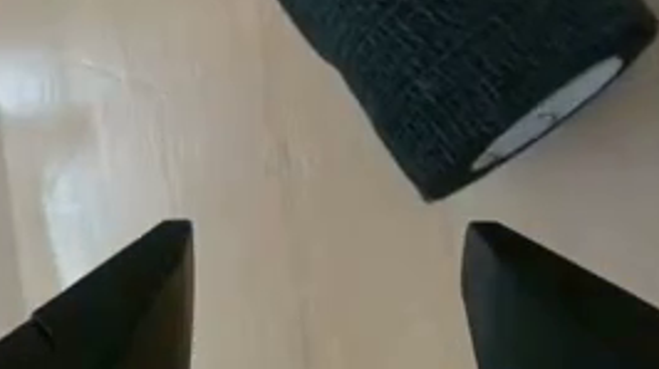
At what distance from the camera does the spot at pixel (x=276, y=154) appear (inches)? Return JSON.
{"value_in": 8.1}
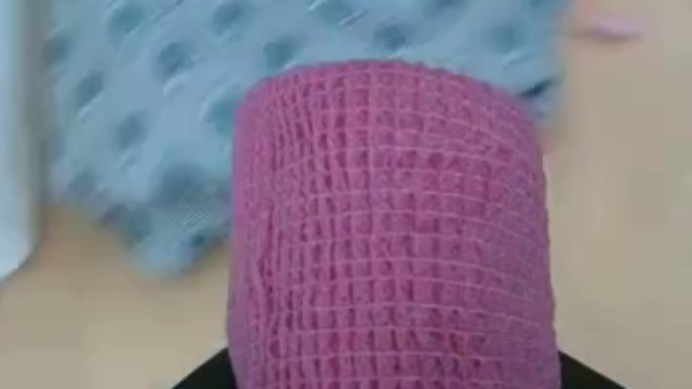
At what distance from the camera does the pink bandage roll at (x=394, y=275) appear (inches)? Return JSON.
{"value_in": 3.0}
